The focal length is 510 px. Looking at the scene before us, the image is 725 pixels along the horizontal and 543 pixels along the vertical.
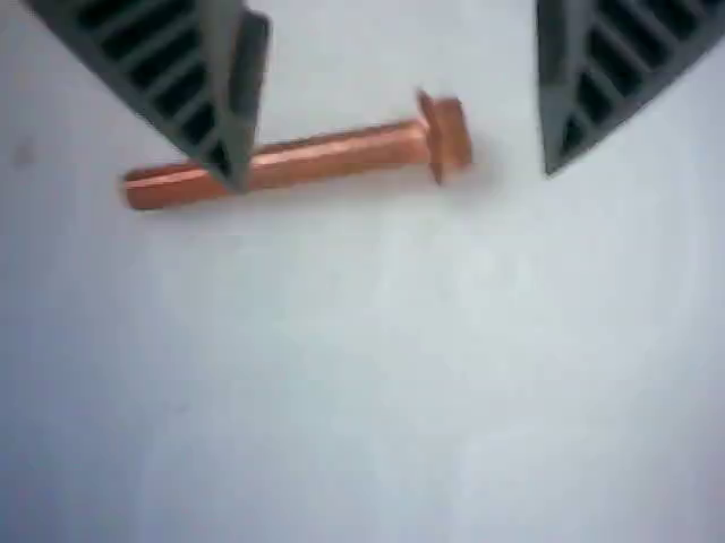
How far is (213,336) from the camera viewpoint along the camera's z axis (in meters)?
0.25

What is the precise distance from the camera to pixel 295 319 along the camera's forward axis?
0.24 metres

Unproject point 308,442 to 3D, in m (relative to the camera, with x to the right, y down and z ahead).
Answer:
(-0.026, 0.084, 0.252)

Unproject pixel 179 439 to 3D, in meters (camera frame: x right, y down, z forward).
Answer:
(-0.091, 0.083, 0.256)

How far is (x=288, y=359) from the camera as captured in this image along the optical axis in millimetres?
247

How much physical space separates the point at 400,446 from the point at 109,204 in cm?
18.1

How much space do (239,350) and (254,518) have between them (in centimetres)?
8.8

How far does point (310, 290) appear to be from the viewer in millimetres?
241

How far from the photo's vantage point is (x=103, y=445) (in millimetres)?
260

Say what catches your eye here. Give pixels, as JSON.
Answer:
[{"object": "bolt", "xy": [305, 157]}]

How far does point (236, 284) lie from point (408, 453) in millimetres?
117

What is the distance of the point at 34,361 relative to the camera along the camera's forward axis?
25.6cm

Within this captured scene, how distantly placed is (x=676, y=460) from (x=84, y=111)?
32.1 cm

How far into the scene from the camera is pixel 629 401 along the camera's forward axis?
23.8cm

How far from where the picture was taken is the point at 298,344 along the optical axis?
0.804ft
